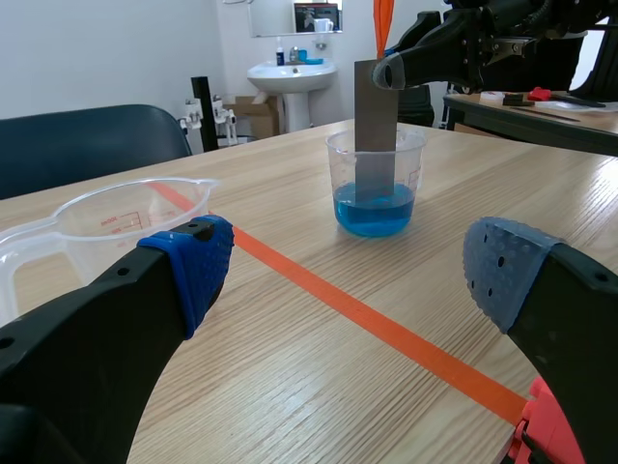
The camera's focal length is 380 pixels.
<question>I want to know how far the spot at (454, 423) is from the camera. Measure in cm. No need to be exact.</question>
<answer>19</answer>
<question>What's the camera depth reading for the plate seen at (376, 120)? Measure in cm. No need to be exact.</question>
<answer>34</answer>
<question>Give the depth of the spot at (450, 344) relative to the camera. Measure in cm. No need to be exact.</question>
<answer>24</answer>
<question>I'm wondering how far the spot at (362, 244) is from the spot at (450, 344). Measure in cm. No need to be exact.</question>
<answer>14</answer>
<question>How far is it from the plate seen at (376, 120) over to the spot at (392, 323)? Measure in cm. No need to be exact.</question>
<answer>18</answer>
